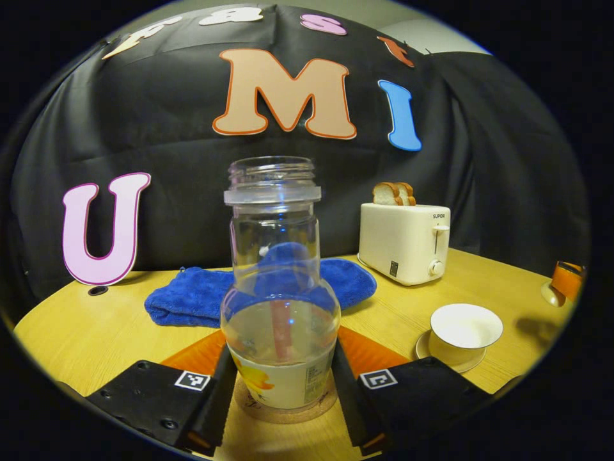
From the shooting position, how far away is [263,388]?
77mm

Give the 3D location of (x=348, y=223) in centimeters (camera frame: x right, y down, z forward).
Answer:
(11.4, -2.1, 55.8)

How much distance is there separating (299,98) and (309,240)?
0.48 meters

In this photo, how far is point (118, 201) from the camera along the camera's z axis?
0.32 m

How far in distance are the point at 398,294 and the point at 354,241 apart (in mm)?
263

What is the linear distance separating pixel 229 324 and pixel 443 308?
212 mm

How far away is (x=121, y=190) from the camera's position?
0.33m

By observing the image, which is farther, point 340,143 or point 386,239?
point 340,143

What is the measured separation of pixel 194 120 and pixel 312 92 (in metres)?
0.29

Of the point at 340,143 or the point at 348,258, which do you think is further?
the point at 348,258

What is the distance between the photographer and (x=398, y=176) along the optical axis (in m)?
0.58

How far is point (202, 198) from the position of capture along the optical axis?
16.25 inches

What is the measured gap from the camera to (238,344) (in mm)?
77

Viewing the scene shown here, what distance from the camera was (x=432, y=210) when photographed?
32.9 centimetres

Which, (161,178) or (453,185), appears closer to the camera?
(161,178)

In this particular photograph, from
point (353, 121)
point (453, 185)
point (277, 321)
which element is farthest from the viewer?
point (453, 185)

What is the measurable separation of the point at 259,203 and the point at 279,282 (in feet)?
0.12

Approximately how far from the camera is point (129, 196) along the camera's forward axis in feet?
1.09

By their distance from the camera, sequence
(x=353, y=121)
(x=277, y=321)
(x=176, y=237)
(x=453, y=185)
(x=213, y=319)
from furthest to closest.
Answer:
(x=453, y=185) → (x=353, y=121) → (x=176, y=237) → (x=213, y=319) → (x=277, y=321)

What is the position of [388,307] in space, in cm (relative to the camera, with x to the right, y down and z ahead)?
(13.4, 13.8, 29.2)

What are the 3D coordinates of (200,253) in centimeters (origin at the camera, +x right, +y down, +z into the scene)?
(-25.7, 6.2, 44.6)

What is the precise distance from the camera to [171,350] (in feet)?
0.53

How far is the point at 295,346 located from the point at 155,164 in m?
0.49
